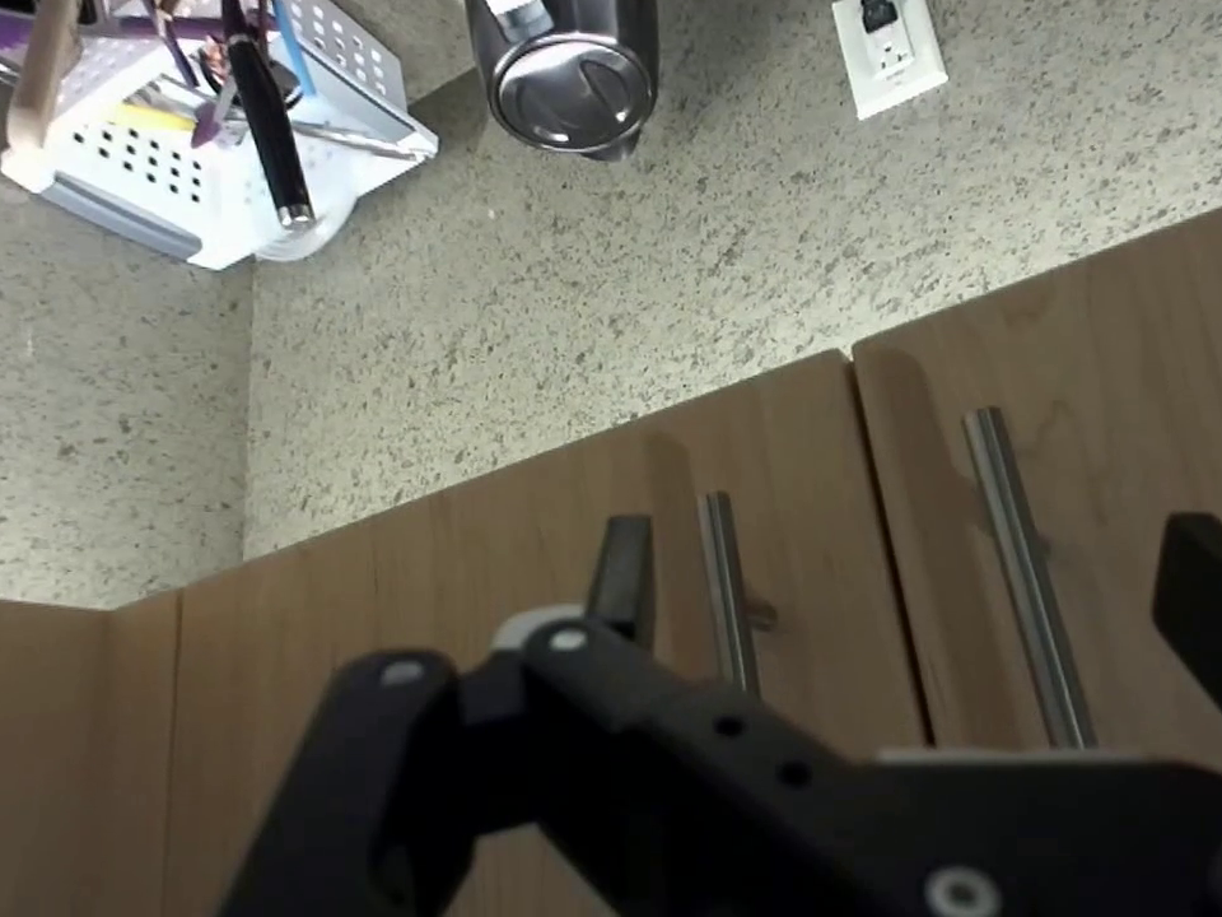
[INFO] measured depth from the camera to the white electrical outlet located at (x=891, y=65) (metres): 0.70
